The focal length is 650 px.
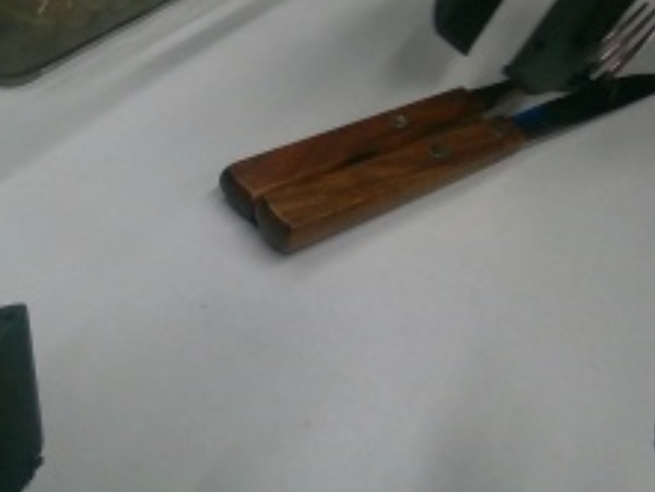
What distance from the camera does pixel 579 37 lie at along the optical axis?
19.6cm

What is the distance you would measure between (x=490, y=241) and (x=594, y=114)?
0.289 ft

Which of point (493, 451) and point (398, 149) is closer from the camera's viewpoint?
point (493, 451)

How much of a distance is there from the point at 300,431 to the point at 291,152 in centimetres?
8.5

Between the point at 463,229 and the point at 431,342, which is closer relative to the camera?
the point at 431,342

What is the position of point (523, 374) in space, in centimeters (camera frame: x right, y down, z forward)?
(4.9, 3.3, 16.4)

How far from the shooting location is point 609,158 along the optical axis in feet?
0.775

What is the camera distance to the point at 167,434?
0.136 meters

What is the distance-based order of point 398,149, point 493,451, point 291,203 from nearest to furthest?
point 493,451, point 291,203, point 398,149

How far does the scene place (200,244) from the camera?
0.176 metres

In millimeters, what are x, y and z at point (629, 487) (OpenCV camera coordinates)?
(69, 55, 148)

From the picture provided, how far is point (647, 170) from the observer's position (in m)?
0.234

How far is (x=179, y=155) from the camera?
20.0cm

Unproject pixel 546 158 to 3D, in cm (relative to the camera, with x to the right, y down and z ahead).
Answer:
(7.5, -3.0, 22.9)

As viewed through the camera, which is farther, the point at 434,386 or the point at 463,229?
the point at 463,229

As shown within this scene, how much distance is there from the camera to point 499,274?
0.615ft

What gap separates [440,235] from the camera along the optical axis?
194mm

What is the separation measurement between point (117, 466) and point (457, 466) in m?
0.074

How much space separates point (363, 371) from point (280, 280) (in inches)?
1.34

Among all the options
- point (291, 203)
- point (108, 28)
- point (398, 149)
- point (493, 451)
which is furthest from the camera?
point (108, 28)

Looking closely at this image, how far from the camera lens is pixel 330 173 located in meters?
0.191

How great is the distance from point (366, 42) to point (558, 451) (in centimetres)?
17.6

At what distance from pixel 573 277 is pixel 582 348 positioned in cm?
2.6
